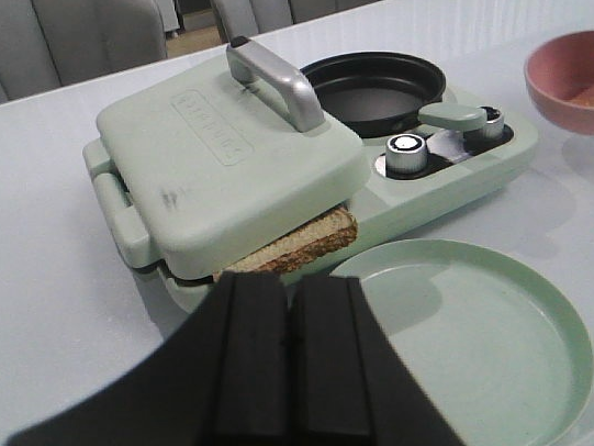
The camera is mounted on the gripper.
Prompt: Which is farther out, the spot at pixel (209,265) or the spot at pixel (279,419)?
(a) the spot at pixel (279,419)
(b) the spot at pixel (209,265)
Response: b

Prompt: For this image, determine the depth of the spot at pixel (379,419).
(a) 7.5cm
(b) 1.8cm
(c) 3.6cm
Response: a

Prompt: Give me the range from the camera to the spot at pixel (10,316).
(a) 23.9cm
(b) 6.7cm
(c) 12.7cm
(d) 45.2cm
Response: d

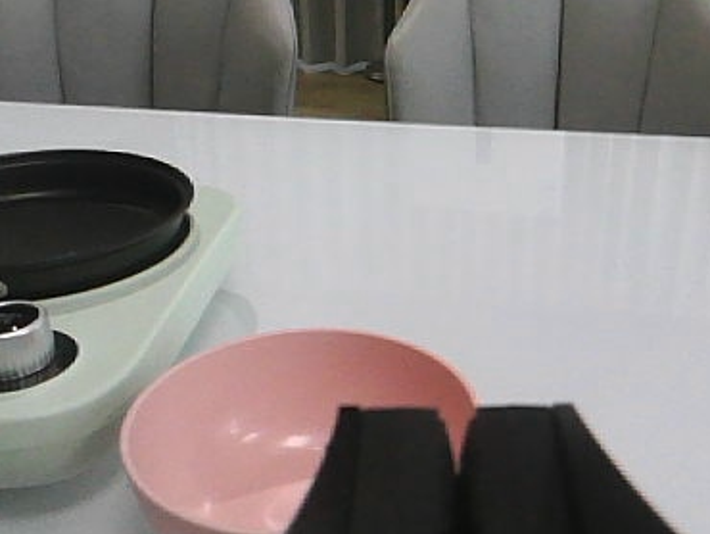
Prompt: Which is farther out, the spot at pixel (536,423) or the spot at pixel (597,64)?
(a) the spot at pixel (536,423)
(b) the spot at pixel (597,64)
Response: b

Prompt: For this image, determine the depth of the spot at pixel (538,350).
(a) 31.8cm
(b) 52.4cm
Response: b

Prompt: Give me the range from the camera to the spot at pixel (486,369).
(a) 110.2cm
(b) 239.7cm
(c) 23.3cm
(d) 50.6cm
Response: d

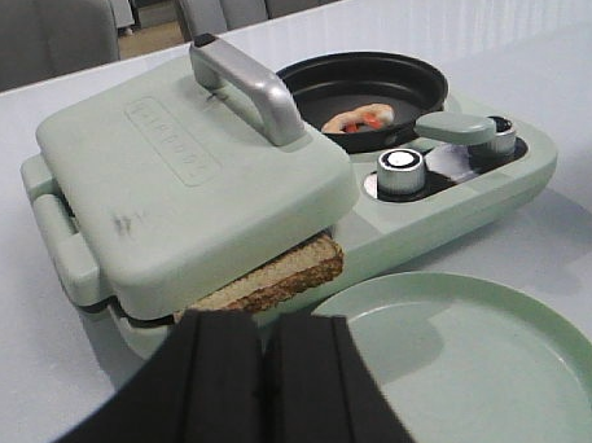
Prompt: Which is farther out, the spot at pixel (349,439) or the spot at pixel (347,316)?
(a) the spot at pixel (349,439)
(b) the spot at pixel (347,316)
Response: b

Prompt: For this image, determine the depth of the spot at pixel (115,184).
(a) 20.5cm
(b) 41.8cm
Response: b

Prompt: Give me the range from the camera to the spot at pixel (281,220).
(a) 37.1cm
(b) 22.6cm
Response: a

